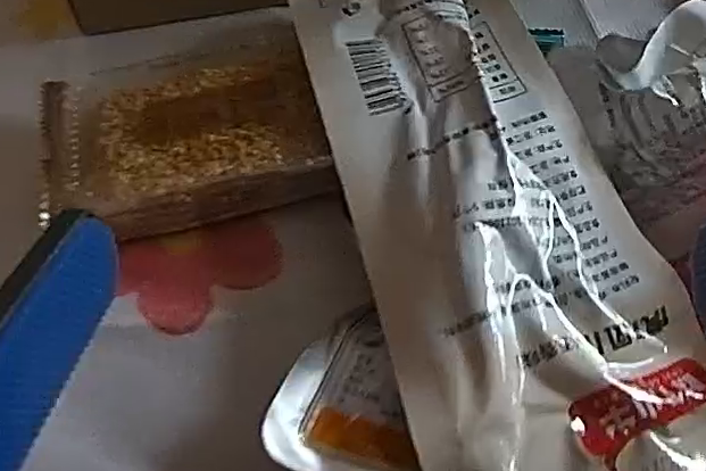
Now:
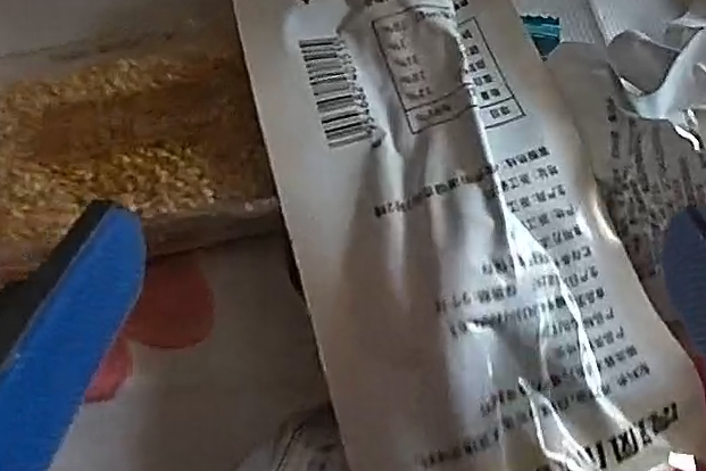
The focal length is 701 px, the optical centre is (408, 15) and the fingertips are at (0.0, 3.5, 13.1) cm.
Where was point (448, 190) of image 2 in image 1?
[462, 136]
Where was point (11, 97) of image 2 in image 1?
[116, 99]
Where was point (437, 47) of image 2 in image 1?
[452, 39]
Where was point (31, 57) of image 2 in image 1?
[131, 69]
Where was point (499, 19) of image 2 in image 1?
[506, 24]
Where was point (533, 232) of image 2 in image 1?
[535, 173]
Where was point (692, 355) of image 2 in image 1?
[683, 280]
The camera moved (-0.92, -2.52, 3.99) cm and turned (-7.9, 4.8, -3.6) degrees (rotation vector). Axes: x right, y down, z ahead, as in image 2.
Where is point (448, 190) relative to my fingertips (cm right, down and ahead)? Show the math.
In image 1: (462, 136)
Lens distortion: small
With the camera's turn undone = (462, 136) rotated by (7.9, -4.8, 3.6) degrees = (398, 39)
Disparity in y = 39 - 190 = -151 px
Pixels from centre = 39 - 15 = 24 px
Depth = (focal length * move down - pixels from centre * move ahead) / disparity = (701 * (-2.52) - 24 * 3.99) / (-151) = (-1766.52 - 95.76) / (-151) = -1862.28 / (-151) = 12.3 cm
Right of the camera = (x - centre x) * depth / focal length = (448 - 408) * 12.3 / 701 = 0.7 cm
Down from the camera = (y - centre y) * depth / focal length = (190 - 15) * 12.3 / 701 = 3.1 cm
From the fingertips = (right, down, depth) - fingertips = (0.7, 3.1, 12.3) - (0.0, 3.5, 13.1) = (0.7, -0.4, -0.8) cm
Would the fingertips close on that exact spot? yes
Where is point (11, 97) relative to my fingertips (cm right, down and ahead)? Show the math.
In image 1: (116, 99)
Lens distortion: significant, but it mostly cancels in the depth
With the camera's turn undone = (116, 99) rotated by (7.9, -4.8, 3.6) degrees = (44, -18)
Disparity in y = -18 - 97 = -115 px
Pixels from centre = -18 - 15 = -33 px
Depth = (focal length * move down - pixels from centre * move ahead) / disparity = (701 * (-2.52) - (-33) * 3.99) / (-115) = (-1766.52 - (-131.67)) / (-115) = -1634.85 / (-115) = 14.2 cm
Right of the camera ~ -9.1 cm
Down from the camera ~ 1.9 cm
From the fingertips = (right, down, depth) - fingertips = (-9.1, 1.9, 14.2) - (0.0, 3.5, 13.1) = (-9.1, -1.6, 1.1) cm
Would the fingertips close on that exact spot? no
